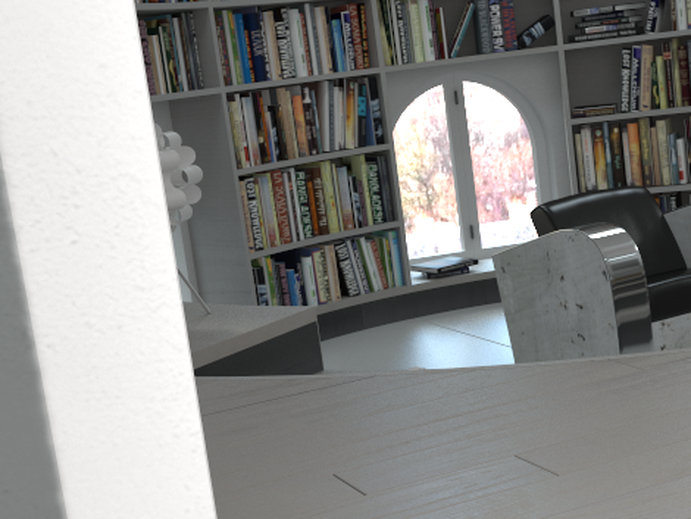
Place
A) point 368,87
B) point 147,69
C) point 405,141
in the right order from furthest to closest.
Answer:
point 405,141 > point 368,87 > point 147,69

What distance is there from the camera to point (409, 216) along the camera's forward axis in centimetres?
3329

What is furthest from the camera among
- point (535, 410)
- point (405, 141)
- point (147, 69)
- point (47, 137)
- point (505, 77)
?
point (405, 141)

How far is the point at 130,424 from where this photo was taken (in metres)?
1.43

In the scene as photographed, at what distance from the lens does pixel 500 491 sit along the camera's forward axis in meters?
1.79

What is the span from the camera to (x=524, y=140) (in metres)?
33.9

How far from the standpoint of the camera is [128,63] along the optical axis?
1395mm

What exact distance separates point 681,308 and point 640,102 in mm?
2363

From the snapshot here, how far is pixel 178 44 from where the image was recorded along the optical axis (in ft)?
19.3

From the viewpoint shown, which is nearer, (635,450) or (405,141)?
(635,450)

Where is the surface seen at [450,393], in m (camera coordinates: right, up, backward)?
(0.19, -0.24, -2.35)

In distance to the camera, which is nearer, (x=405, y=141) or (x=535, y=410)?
(x=535, y=410)

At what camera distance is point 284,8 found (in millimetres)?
6337

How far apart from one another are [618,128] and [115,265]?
5528 millimetres

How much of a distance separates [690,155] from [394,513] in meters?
5.16

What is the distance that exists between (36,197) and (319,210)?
5.06 meters

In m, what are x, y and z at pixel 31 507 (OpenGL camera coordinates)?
(-0.33, -0.26, -1.40)

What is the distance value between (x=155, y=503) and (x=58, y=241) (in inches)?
12.1

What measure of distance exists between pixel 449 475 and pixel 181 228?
4.47 meters

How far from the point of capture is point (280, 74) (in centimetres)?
631

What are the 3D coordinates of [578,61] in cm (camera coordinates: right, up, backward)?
(124, 106, -691)

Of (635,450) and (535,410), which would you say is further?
(535,410)

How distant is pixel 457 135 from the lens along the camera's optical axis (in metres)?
7.11
